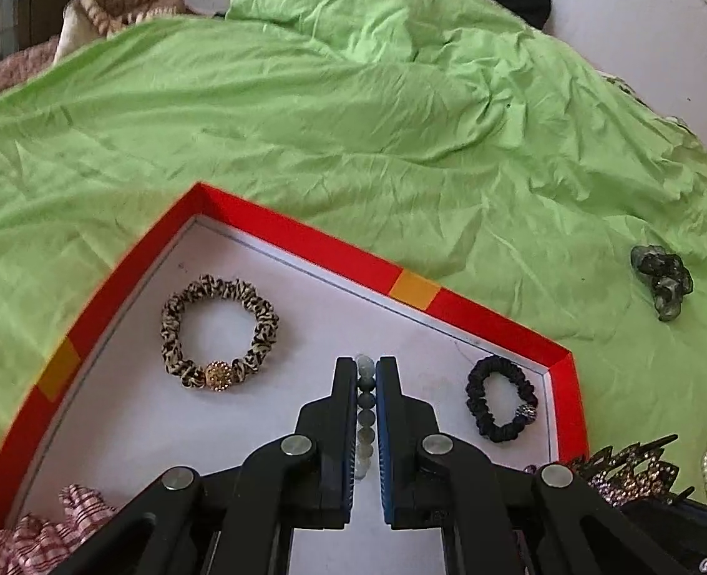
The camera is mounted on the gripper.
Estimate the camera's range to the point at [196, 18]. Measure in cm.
approximately 32.0 centimeters

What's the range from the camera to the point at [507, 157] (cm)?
approximately 40.4 centimeters

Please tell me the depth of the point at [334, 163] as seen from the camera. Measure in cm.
approximately 29.9 centimeters

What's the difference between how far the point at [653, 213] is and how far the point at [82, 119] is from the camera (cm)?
approximately 16.7 centimeters

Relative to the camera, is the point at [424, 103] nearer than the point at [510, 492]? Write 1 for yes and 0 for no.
0

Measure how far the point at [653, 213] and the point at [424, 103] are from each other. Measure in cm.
approximately 35.5 centimeters

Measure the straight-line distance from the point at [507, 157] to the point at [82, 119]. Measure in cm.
approximately 43.7 centimeters

